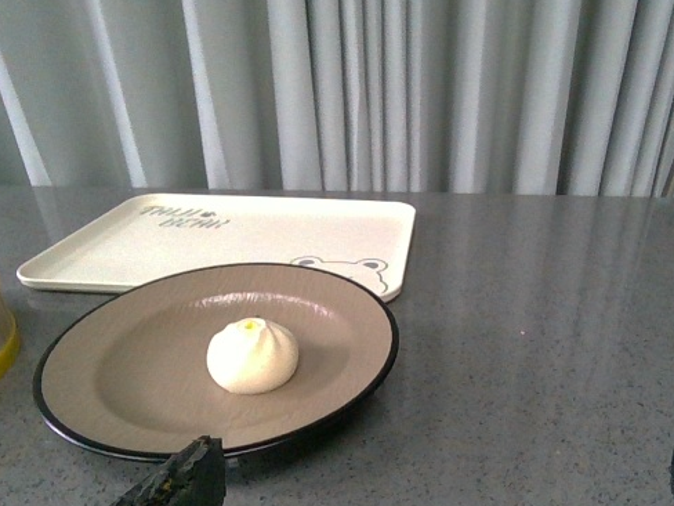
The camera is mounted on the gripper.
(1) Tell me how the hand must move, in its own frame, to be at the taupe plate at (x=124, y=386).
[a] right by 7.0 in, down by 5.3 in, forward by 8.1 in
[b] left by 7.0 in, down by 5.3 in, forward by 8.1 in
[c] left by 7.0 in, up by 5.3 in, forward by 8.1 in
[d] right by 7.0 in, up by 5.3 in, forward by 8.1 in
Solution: b
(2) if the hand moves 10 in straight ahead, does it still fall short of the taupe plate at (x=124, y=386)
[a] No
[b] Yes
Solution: a
